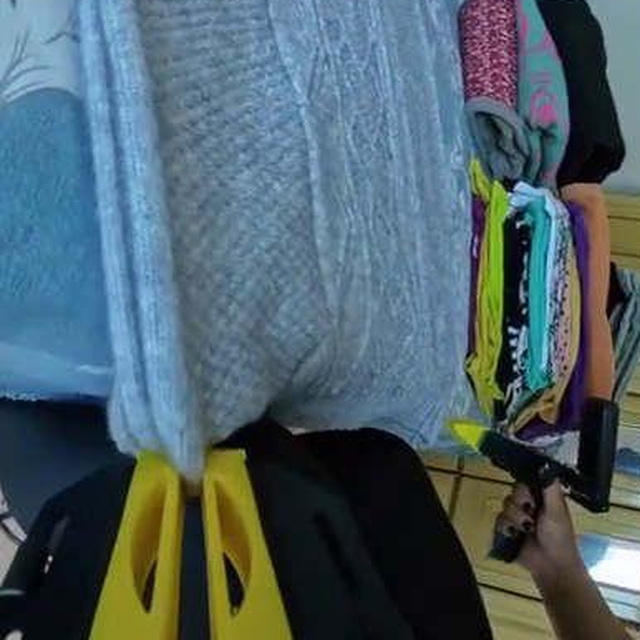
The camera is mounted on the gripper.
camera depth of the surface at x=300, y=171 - 254 mm.
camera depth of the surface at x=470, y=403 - 878 mm.
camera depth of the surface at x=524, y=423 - 885 mm.
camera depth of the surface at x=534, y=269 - 882 mm.
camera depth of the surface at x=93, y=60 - 147 mm.
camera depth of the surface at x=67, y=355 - 201 mm.
